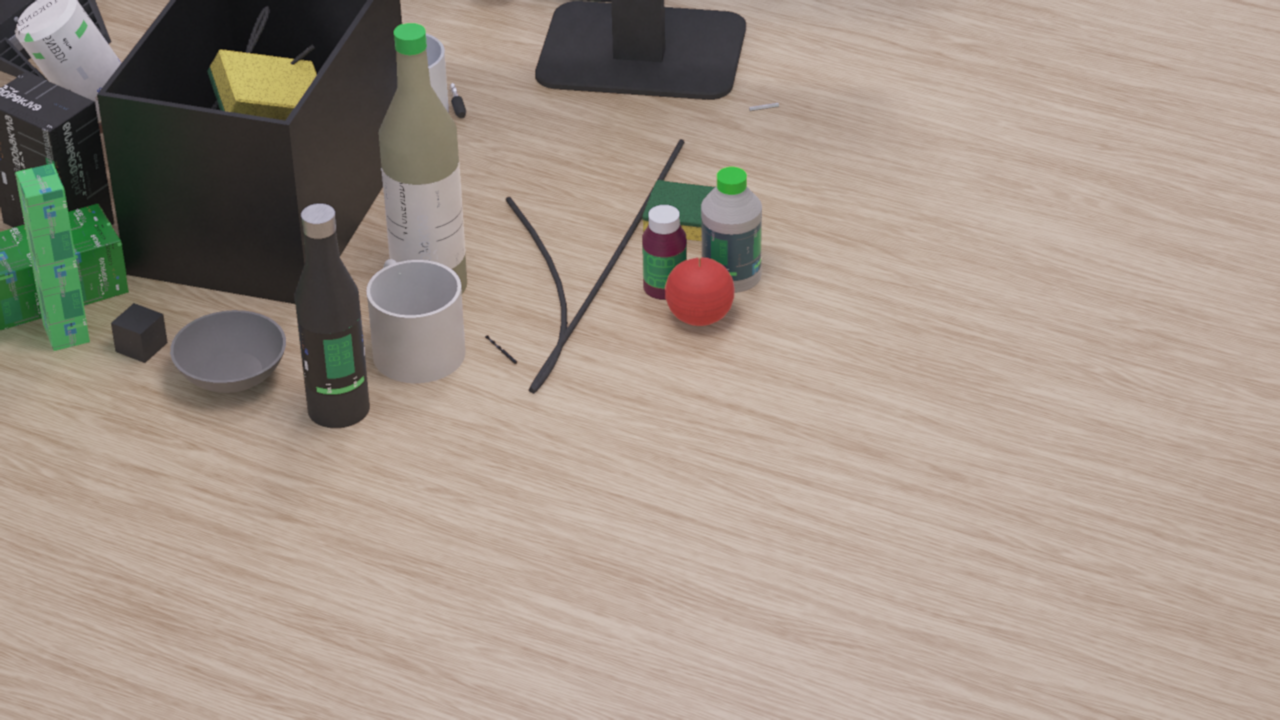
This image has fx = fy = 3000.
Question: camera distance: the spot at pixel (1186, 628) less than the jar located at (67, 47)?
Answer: Yes.

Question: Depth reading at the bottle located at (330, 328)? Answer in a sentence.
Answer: The estimated depth of the bottle located at (330, 328) from the camera is 9.1 feet.

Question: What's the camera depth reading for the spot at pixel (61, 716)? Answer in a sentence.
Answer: The range from the camera to the spot at pixel (61, 716) is 8.4 feet.

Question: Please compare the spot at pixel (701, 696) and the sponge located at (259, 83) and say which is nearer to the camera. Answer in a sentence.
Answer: Looking at the spot at pixel (701, 696) and the sponge located at (259, 83), what sits nearer the lens is the spot at pixel (701, 696).

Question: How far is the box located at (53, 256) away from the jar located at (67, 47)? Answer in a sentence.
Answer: The distance of the box located at (53, 256) from the jar located at (67, 47) is about 1.0 feet.

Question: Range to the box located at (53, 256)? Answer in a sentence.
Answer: The camera is separated from the box located at (53, 256) by 9.5 feet.

